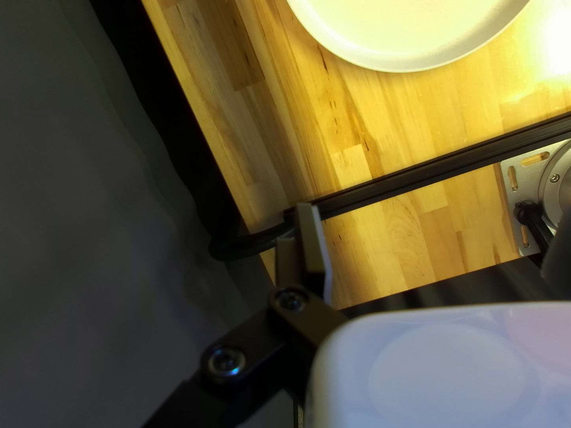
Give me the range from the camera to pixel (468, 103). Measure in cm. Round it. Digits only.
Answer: 44
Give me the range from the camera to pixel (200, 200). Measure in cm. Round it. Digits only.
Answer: 60
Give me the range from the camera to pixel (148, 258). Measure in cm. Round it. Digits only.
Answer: 48
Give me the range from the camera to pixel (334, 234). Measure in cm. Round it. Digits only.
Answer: 50
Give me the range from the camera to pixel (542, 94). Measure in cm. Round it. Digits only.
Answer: 44
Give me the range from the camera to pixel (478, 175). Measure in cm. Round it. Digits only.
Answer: 47
